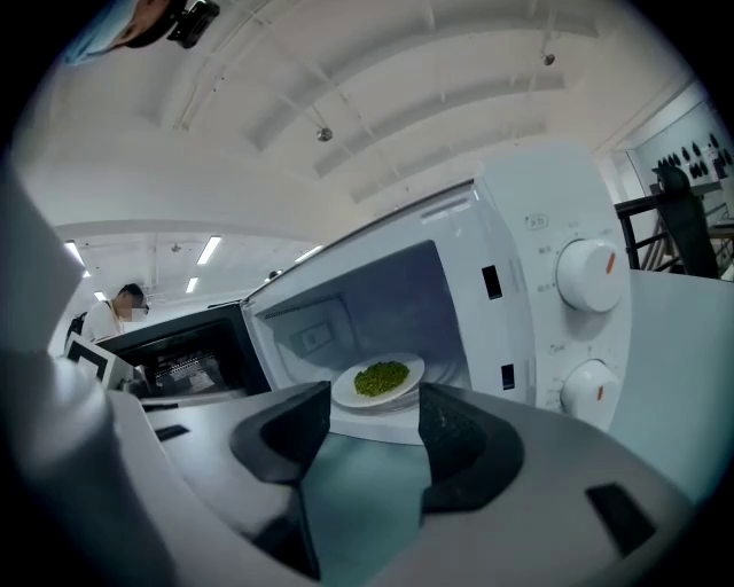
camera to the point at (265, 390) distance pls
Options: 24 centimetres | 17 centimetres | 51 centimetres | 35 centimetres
24 centimetres
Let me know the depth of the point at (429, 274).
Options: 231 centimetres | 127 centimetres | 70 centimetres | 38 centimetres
38 centimetres
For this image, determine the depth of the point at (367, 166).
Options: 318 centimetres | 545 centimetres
318 centimetres
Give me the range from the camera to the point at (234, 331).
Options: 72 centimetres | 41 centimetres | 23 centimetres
23 centimetres
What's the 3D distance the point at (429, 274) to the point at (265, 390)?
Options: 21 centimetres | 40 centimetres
40 centimetres
